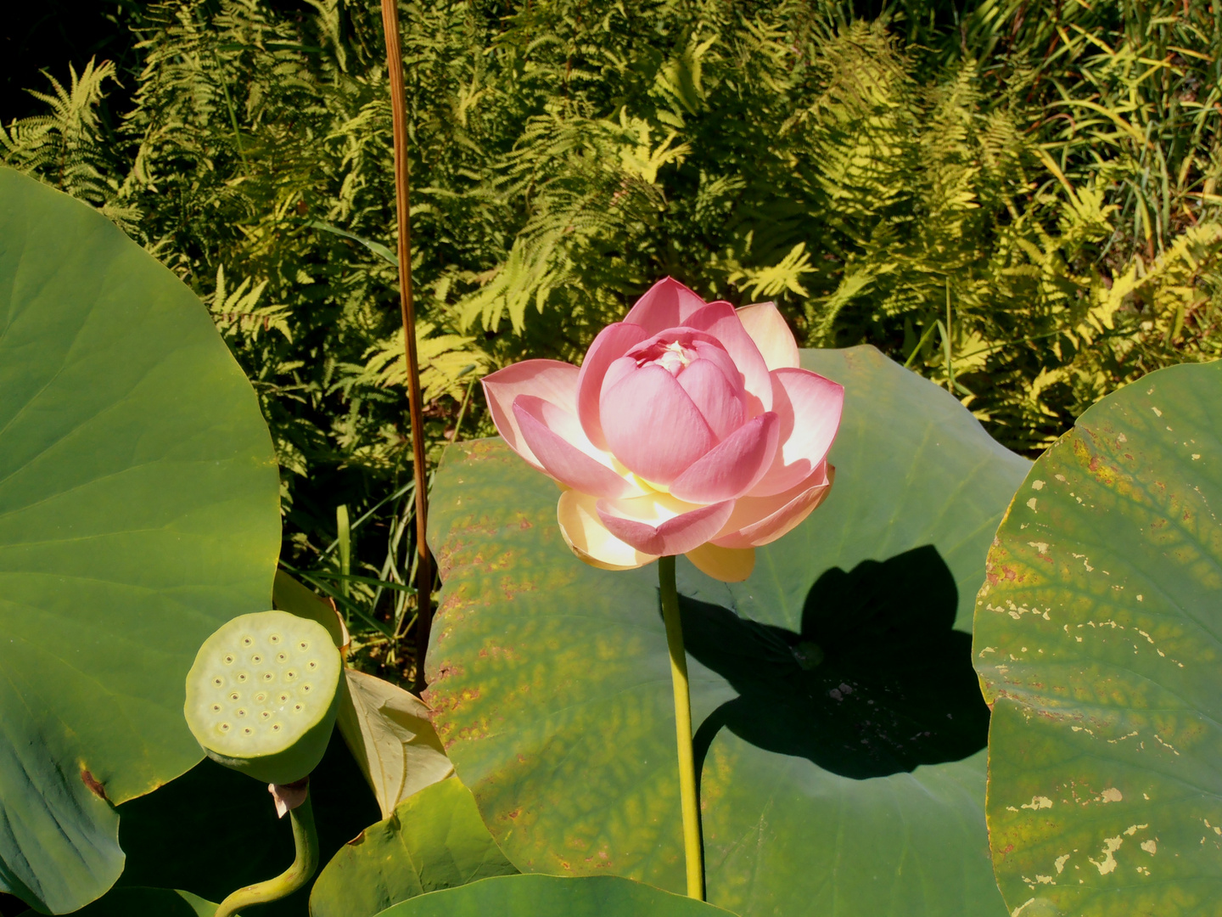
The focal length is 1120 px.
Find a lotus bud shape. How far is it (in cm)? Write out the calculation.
Pixel: (677, 434)
Edges: (496, 427), (833, 434)
Apparent size = √((833 − 496)² + (434 − 427)²) = 337 px
Real size ≈ 19.1 cm
Distance = focal length × real size ÷ apparent size = 1120 × 19.1 ÷ 337 = 63.5 cm
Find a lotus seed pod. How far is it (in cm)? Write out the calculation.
Pixel: (266, 694)
Edges: (255, 777), (277, 611)
Apparent size = √((277 − 255)² + (777 − 611)²) = 167 px
Real size ≈ 8.5 cm
Distance = focal length × real size ÷ apparent size = 1120 × 8.5 ÷ 167 = 57.0 cm
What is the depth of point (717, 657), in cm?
79.6
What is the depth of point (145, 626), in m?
0.73
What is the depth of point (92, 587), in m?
0.72
